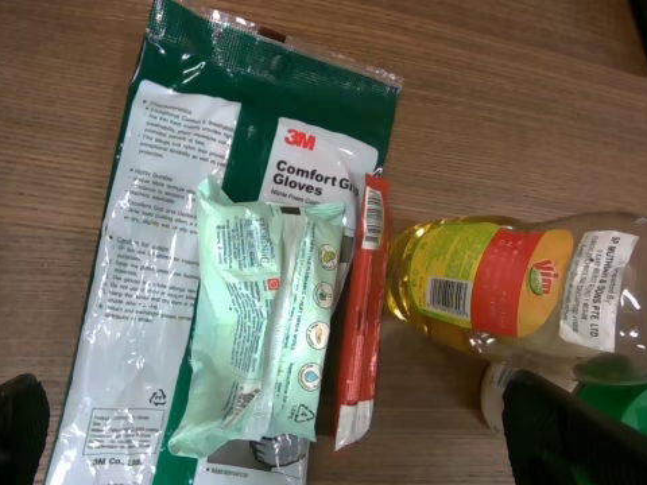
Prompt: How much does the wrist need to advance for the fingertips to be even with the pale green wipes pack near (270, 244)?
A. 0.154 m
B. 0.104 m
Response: B

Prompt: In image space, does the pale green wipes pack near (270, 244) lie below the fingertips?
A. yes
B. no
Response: B

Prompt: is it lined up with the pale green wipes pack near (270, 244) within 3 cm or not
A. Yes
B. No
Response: A

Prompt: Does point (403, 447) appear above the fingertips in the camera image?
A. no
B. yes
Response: A

